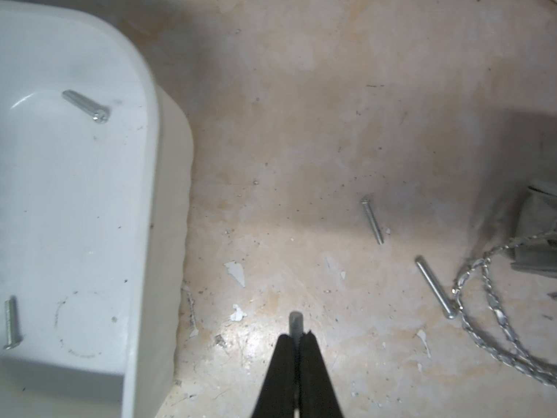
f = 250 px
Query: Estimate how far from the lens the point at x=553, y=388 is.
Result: 16.9cm.
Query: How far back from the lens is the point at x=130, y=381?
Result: 11.0cm.
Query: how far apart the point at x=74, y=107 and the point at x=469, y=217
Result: 29.3cm.
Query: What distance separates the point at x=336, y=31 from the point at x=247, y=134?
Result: 9.1cm.
